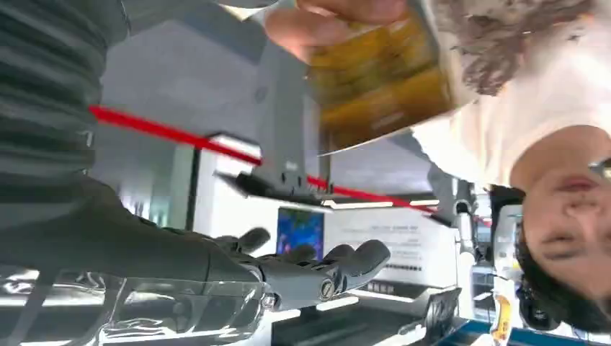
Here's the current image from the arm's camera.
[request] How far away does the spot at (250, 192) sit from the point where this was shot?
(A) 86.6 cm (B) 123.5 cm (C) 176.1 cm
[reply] (B)
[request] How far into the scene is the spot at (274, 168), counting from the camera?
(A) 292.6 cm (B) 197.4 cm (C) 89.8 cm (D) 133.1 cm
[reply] (D)
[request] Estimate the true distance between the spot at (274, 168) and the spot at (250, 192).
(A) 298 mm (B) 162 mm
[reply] (B)
